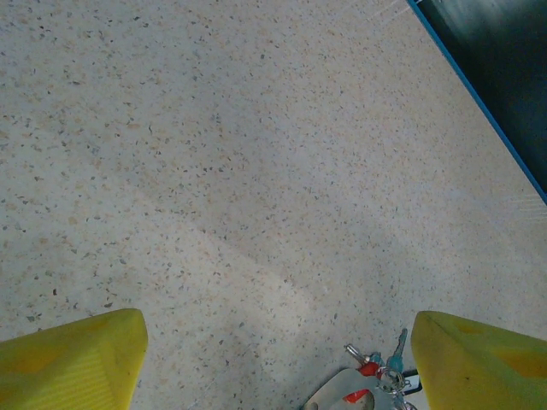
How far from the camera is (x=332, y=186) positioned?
311 mm

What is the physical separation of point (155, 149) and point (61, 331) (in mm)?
162

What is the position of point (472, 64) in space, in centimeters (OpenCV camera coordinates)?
(31.3, -22.0, 51.8)

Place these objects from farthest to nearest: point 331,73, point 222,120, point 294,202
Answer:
point 331,73
point 294,202
point 222,120

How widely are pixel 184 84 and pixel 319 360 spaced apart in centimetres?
24.3

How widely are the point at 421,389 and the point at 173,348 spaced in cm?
28.3

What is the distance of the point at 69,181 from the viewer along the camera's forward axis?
189 mm

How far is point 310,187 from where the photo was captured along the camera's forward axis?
0.969ft

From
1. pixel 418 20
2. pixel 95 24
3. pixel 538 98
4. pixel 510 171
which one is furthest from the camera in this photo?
pixel 510 171

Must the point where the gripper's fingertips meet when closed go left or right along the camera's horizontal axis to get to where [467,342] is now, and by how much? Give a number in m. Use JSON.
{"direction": "right", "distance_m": 0.040}

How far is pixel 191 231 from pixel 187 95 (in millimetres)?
98

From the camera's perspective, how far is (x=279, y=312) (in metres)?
0.26

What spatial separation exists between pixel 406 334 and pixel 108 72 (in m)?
0.36

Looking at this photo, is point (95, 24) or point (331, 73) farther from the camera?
point (331, 73)

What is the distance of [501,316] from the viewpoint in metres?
0.48

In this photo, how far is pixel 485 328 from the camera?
77 mm

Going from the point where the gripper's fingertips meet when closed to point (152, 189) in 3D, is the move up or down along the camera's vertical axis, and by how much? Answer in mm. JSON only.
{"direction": "up", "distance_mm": 44}

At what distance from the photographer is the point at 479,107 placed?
524 millimetres

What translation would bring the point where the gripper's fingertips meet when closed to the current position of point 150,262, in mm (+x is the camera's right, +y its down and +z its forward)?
(-79, 3, 117)

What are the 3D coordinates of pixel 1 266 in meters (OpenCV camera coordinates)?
(-0.139, 0.031, 0.168)

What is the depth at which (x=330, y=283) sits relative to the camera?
0.29 m

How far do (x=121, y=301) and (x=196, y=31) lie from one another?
19.8cm

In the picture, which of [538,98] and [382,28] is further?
[538,98]

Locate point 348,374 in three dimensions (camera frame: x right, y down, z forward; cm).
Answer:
(6.6, 15.0, 29.2)

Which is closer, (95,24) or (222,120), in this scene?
(95,24)

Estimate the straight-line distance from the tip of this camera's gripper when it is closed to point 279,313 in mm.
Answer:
175

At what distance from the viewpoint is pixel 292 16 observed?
30.8 cm
